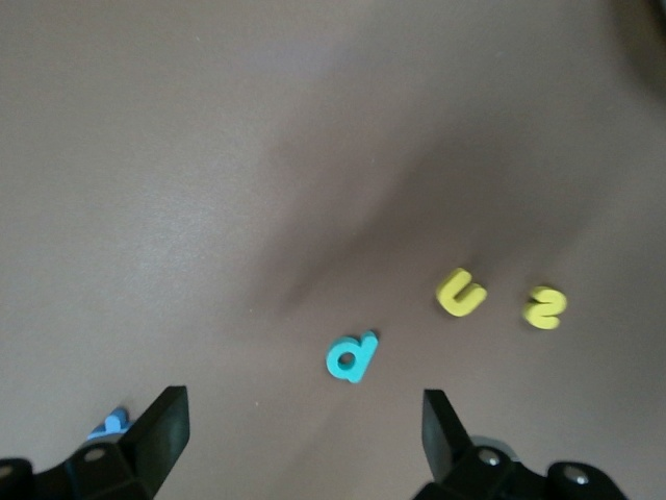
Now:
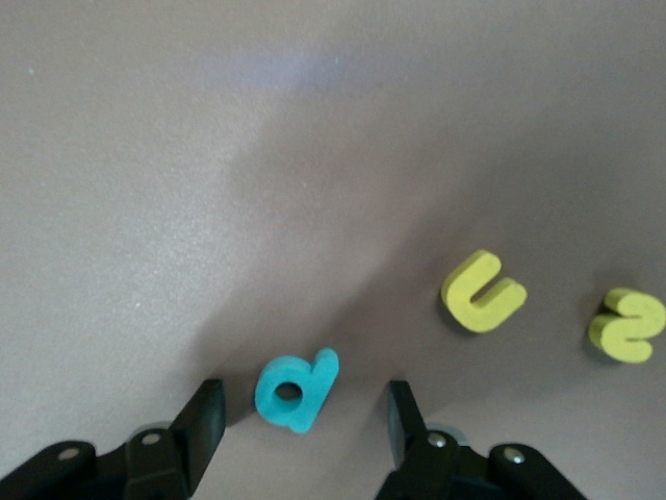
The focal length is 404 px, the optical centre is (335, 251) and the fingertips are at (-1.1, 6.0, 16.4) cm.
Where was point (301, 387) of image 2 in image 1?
[355, 354]
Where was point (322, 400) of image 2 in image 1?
[367, 362]
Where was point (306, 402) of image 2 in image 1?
[358, 364]
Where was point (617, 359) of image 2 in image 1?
[539, 328]
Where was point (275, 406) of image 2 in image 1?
[339, 367]
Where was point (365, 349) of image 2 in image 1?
[392, 328]
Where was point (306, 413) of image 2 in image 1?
[358, 370]
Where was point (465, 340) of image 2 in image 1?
[451, 321]
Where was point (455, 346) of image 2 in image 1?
[445, 325]
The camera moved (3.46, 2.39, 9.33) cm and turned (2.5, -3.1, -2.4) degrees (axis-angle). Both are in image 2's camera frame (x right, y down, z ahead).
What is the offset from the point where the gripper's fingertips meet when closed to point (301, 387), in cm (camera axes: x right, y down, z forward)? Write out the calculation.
Match in image 1: (355, 354)
Lens distortion: small
Corrected for the turn = (355, 354) rotated by (-2.5, 3.1, 2.4) degrees = (373, 375)
Parallax in x = 373 - 301 = 72 px
Pixels from centre = 373 - 335 = 38 px
Depth = (focal length * move right - pixels from centre * move ahead) / parallax = (404 * 3.46 - 38 * 9.33) / 72 = (1397.84 - 354.54) / 72 = 1043.3 / 72 = 14.5 cm
Right of the camera = (x - centre x) * depth / focal length = (301 - 335) * 14.5 / 404 = -1.2 cm
Down from the camera = (y - centre y) * depth / focal length = (387 - 251) * 14.5 / 404 = 4.9 cm
From the fingertips = (right, down, depth) - fingertips = (-1.2, 4.9, 14.5) - (-1.1, 6.0, 16.4) = (-0.1, -1.1, -1.9) cm
Between the fingers? maybe
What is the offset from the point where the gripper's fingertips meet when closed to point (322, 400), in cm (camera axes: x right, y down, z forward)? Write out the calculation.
Match in image 1: (367, 362)
Lens distortion: small
Corrected for the turn = (367, 362) rotated by (-2.5, 3.1, 2.4) degrees = (385, 384)
Parallax in x = 385 - 322 = 63 px
Pixels from centre = 385 - 335 = 50 px
Depth = (focal length * move right - pixels from centre * move ahead) / parallax = (404 * 3.46 - 50 * 9.33) / 63 = (1397.84 - 466.5) / 63 = 931.34 / 63 = 14.8 cm
Right of the camera = (x - centre x) * depth / focal length = (322 - 335) * 14.8 / 404 = -0.5 cm
Down from the camera = (y - centre y) * depth / focal length = (400 - 251) * 14.8 / 404 = 5.5 cm
From the fingertips = (right, down, depth) - fingertips = (-0.5, 5.5, 14.8) - (-1.1, 6.0, 16.4) = (0.6, -0.5, -1.6) cm
Between the fingers? yes
